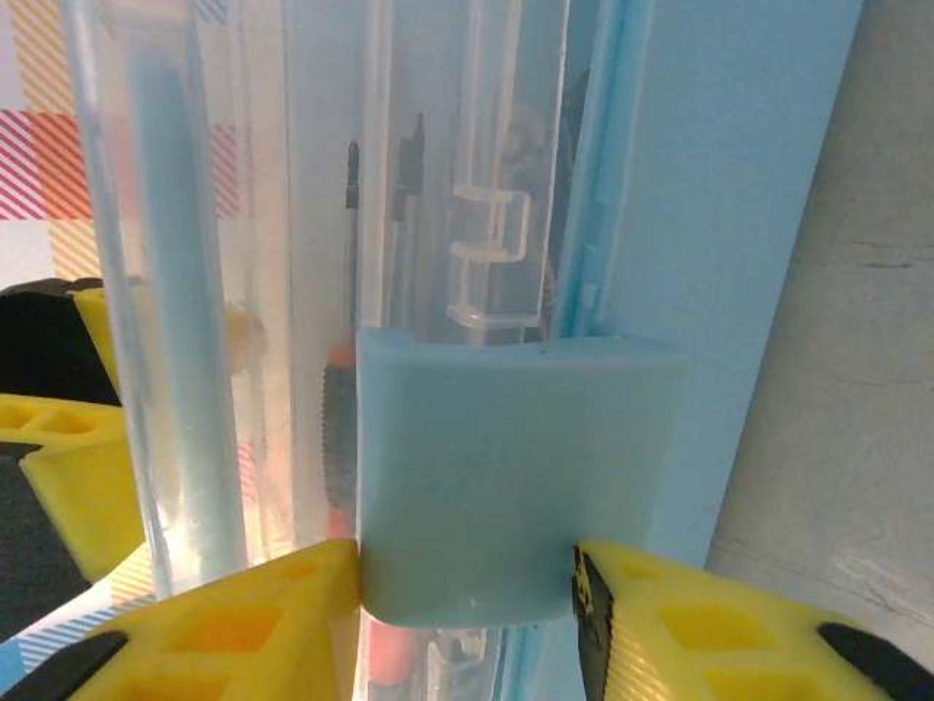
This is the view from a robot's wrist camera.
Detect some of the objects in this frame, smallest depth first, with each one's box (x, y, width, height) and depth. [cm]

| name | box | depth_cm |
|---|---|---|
| clear plastic case | [63, 0, 506, 700] | 8.9 |
| screwdriver | [323, 140, 36, 397] | 10.2 |

